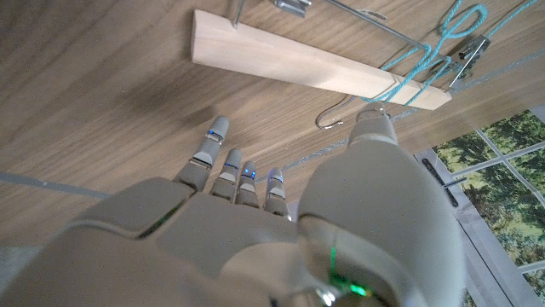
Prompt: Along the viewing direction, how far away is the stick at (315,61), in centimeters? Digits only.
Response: 14.4

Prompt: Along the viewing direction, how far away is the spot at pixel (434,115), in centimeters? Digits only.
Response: 33.3

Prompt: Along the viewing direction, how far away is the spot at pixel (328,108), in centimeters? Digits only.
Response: 23.0

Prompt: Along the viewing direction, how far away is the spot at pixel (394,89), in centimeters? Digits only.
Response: 20.9

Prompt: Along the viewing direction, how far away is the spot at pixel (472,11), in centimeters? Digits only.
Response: 16.1

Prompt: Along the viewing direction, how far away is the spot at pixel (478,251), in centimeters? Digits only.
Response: 39.9

